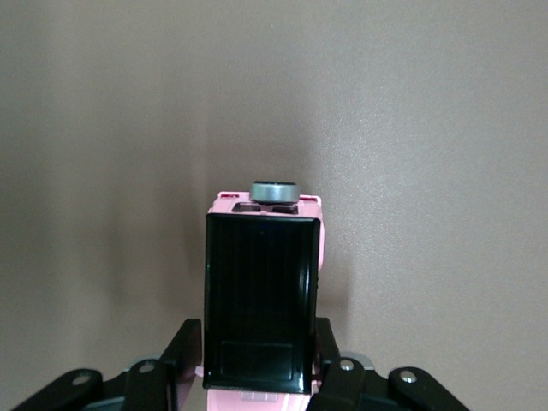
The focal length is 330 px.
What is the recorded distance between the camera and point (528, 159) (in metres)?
0.16

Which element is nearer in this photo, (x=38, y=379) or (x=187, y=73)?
(x=187, y=73)

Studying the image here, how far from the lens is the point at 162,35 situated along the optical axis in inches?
6.32

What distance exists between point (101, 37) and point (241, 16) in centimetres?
7.0

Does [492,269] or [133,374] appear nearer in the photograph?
[133,374]

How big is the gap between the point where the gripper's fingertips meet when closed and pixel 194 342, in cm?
3.1

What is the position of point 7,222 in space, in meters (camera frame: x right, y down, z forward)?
(-0.143, 0.007, 0.174)

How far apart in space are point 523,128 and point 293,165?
0.11 m

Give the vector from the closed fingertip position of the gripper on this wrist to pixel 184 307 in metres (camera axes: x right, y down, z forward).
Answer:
(-0.038, -0.010, 0.010)

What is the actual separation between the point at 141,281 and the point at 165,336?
32 mm

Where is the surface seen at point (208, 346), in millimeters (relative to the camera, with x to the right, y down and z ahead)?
(-25, 50, 121)

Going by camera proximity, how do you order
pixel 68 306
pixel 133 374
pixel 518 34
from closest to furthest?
1. pixel 133 374
2. pixel 518 34
3. pixel 68 306

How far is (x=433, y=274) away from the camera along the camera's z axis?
16.6 cm

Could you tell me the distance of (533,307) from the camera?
0.17m

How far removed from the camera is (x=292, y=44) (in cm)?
15.8

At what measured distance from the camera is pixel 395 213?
164 mm

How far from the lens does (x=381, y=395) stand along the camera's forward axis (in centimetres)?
10.5

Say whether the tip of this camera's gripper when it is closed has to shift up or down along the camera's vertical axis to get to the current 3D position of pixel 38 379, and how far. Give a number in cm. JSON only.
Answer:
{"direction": "down", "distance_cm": 3.2}

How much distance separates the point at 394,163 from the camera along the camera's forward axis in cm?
16.1

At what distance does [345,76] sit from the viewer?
15.8 centimetres

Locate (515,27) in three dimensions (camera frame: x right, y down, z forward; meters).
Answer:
(0.110, -0.084, 0.152)

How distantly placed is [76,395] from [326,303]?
0.367 ft

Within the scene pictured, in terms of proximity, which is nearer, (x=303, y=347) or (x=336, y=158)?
(x=303, y=347)

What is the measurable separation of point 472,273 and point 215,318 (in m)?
0.13

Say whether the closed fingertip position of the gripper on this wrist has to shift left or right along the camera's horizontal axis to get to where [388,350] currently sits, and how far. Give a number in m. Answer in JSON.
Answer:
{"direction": "right", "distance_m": 0.068}

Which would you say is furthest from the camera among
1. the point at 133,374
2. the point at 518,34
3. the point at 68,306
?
the point at 68,306

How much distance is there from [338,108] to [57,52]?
0.14m
